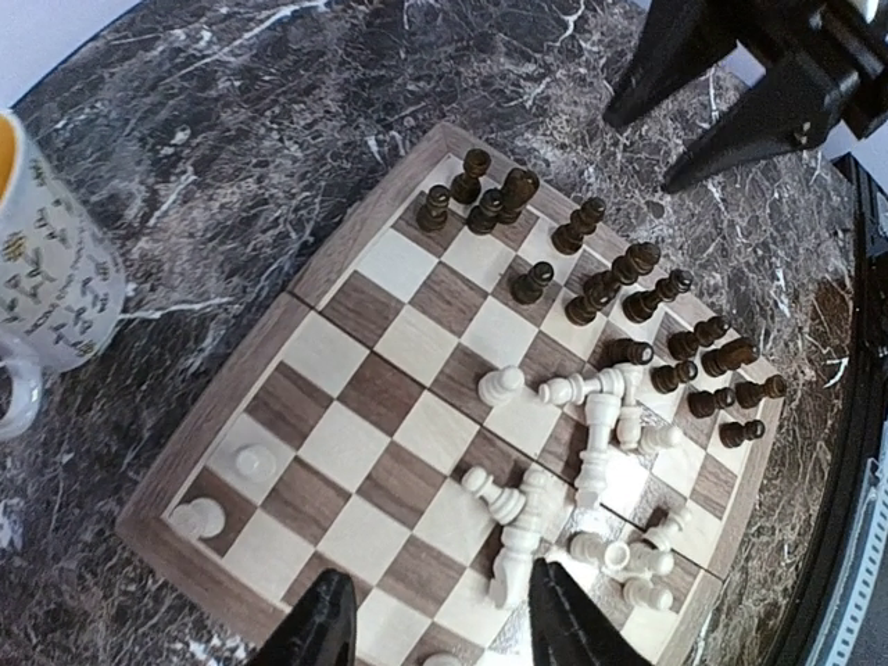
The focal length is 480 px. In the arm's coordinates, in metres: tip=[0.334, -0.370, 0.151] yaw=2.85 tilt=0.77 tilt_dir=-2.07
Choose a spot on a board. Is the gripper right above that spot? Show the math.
Board: at (353, 380)
Where the gripper would land: (393, 540)
Offset right in the image ≈ -0.018 m
Offset up in the image ≈ 0.072 m
Image right, in the arm's axes = (cos(yaw), sin(yaw)) = (cos(2.85), sin(2.85)) = (-0.958, 0.287)
Image up, in the arm's axes = (-sin(yaw), cos(yaw)) = (-0.287, -0.958)
Move = offset right × image right + offset up × image up = -0.018 × (-0.958, 0.287) + 0.072 × (-0.287, -0.958) = (-0.003, -0.074) m
Goal = tip + move = (0.334, -0.370) + (-0.003, -0.074) = (0.331, -0.444) m
Length of the move = √((-0.003)² + (-0.074)²) = 0.074 m
Lined up (within 0.02 m)? 0.074 ≥ 0.02, so no
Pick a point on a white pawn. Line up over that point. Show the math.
White pawn: at (501, 385)
Where the gripper would land: (393, 540)
Offset right in the image ≈ 0.047 m
Offset up in the image ≈ 0.069 m
Image right, in the arm's axes = (cos(yaw), sin(yaw)) = (cos(2.85), sin(2.85)) = (-0.958, 0.287)
Image up, in the arm's axes = (-sin(yaw), cos(yaw)) = (-0.287, -0.958)
Move = offset right × image right + offset up × image up = 0.047 × (-0.958, 0.287) + 0.069 × (-0.287, -0.958) = (-0.065, -0.053) m
Goal = tip + move = (0.334, -0.370) + (-0.065, -0.053) = (0.269, -0.423) m
Length of the move = √((-0.065)² + (-0.053)²) = 0.084 m
Already lined up (within 0.02 m)? 0.084 ≥ 0.02, so no
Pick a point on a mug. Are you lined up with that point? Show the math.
Mug: at (63, 283)
Where the gripper would land: (393, 540)
Offset right in the image ≈ -0.150 m
Offset up in the image ≈ 0.096 m
Image right, in the arm's axes = (cos(yaw), sin(yaw)) = (cos(2.85), sin(2.85)) = (-0.958, 0.287)
Image up, in the arm's axes = (-sin(yaw), cos(yaw)) = (-0.287, -0.958)
Move = offset right × image right + offset up × image up = -0.150 × (-0.958, 0.287) + 0.096 × (-0.287, -0.958) = (0.116, -0.135) m
Goal = tip + move = (0.334, -0.370) + (0.116, -0.135) = (0.450, -0.505) m
Length of the move = √(0.116² + (-0.135)²) = 0.178 m
Lined up (within 0.02 m)? 0.178 ≥ 0.02, so no
